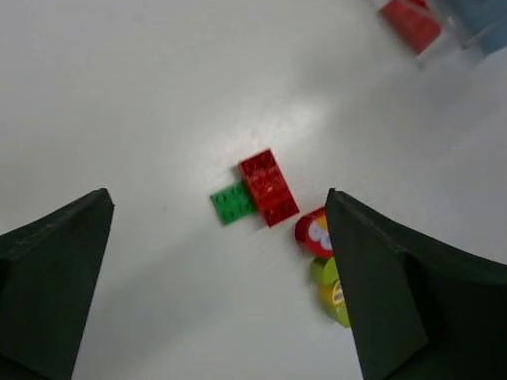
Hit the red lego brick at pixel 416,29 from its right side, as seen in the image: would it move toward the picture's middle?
yes
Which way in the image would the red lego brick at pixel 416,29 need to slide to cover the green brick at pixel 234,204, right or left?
left
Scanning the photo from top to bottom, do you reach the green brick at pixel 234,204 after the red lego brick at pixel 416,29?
yes
